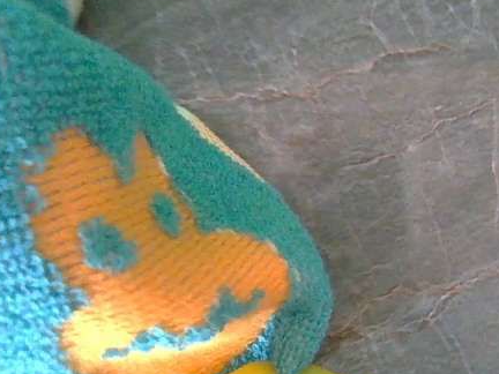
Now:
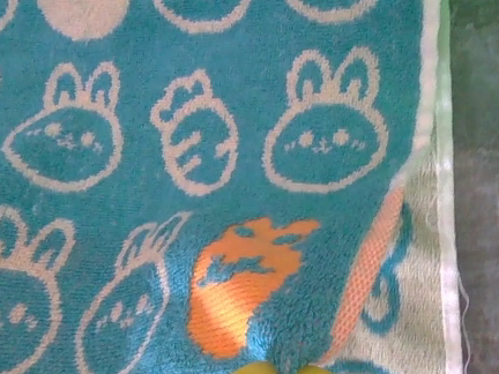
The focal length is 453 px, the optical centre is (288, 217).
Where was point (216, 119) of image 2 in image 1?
out of view
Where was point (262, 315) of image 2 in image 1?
moved
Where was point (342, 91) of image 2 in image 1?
out of view
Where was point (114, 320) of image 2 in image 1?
out of view
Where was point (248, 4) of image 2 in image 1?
out of view
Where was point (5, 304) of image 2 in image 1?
out of view
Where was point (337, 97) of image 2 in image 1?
out of view
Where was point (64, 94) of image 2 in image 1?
out of view
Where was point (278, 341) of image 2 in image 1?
moved
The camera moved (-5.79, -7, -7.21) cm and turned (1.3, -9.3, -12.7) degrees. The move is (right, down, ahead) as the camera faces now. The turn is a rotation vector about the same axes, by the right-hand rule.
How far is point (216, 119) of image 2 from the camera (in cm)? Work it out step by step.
Match in image 1: out of view, so can't triangulate
Depth ≈ 19.0 cm
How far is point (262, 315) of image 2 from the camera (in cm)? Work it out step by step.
Match in image 1: it moved, so can't triangulate
Depth ≈ 9.9 cm
